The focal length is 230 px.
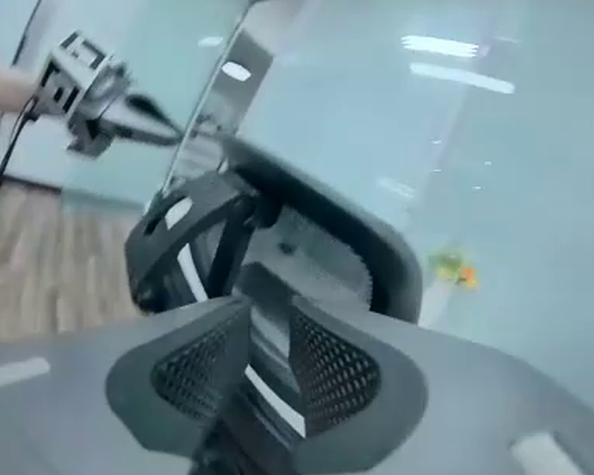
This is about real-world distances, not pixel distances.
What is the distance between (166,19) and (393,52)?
71.18 inches

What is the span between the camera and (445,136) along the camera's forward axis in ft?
2.364

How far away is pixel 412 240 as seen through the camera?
2.596 ft

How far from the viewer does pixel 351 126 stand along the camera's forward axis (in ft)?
3.096

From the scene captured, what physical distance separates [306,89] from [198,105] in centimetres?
129.4

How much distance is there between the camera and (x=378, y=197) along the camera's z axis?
87.6 centimetres

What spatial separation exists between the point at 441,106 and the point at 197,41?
1.996 metres

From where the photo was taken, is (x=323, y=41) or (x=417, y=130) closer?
(x=417, y=130)

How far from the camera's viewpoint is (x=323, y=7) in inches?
40.30

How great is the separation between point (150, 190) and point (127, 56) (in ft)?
4.183

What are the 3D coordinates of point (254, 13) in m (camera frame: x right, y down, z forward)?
(-0.346, -2.017, 1.512)

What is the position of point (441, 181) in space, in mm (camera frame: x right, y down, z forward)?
(501, -174, 735)

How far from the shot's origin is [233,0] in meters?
1.385

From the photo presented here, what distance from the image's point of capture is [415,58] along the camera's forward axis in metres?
0.755

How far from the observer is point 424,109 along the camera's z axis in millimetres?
756

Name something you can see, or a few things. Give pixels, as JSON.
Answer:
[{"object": "chair", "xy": [194, 237]}]

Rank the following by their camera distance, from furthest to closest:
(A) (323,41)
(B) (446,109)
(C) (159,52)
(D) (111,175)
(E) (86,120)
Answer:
(D) (111,175)
(C) (159,52)
(A) (323,41)
(B) (446,109)
(E) (86,120)

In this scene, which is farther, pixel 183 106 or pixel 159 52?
pixel 183 106
